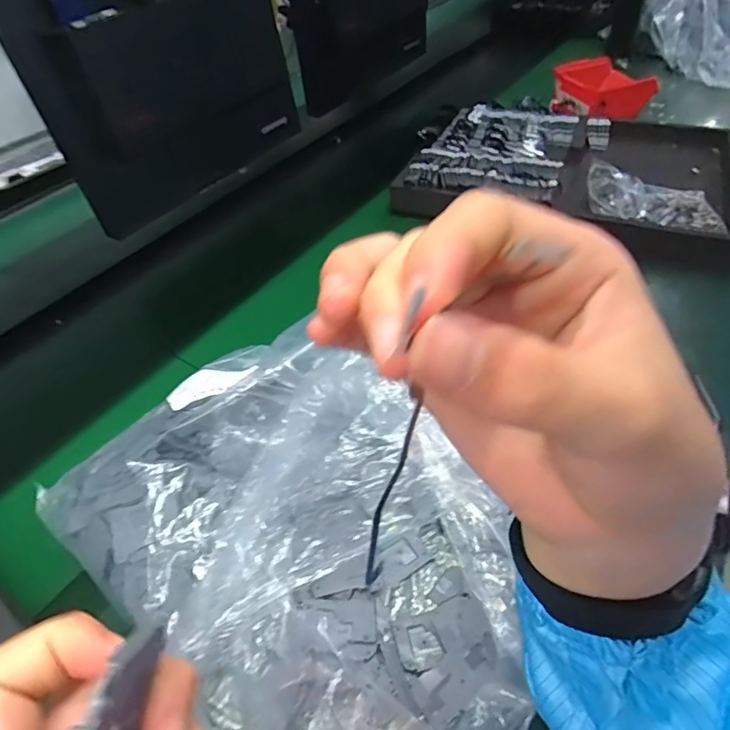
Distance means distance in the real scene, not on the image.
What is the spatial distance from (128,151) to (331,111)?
544mm

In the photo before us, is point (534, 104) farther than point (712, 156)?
Yes

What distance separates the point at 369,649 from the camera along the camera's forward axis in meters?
0.323

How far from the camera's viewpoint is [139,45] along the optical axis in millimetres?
562

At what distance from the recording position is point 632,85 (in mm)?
715

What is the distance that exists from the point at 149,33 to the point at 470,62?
979 millimetres

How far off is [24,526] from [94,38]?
1.583 ft

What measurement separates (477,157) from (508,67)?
2.581ft

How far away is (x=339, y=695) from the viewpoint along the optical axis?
30.6 cm

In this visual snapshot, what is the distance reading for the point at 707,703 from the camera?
18.7cm

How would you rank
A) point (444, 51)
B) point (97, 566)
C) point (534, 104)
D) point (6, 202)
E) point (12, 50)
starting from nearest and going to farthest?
point (97, 566) < point (12, 50) < point (534, 104) < point (6, 202) < point (444, 51)

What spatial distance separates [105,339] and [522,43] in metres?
1.175

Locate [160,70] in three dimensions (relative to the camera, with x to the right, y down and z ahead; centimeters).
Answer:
(-24.6, -35.6, 59.7)

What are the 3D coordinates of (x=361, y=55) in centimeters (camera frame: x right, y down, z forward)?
(-0.6, -59.0, 93.8)

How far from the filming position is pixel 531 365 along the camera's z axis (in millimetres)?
92

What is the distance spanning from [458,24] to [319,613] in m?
1.727

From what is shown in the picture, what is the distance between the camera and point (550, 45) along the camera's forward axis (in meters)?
1.176

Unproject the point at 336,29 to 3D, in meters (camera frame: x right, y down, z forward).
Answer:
(-0.049, -0.573, 0.840)

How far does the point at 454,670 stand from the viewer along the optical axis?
12.44 inches

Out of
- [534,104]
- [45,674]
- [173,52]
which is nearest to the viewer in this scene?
[45,674]

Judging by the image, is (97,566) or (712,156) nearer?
(97,566)

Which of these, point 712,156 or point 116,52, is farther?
point 712,156

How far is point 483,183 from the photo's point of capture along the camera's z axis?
2.041 ft
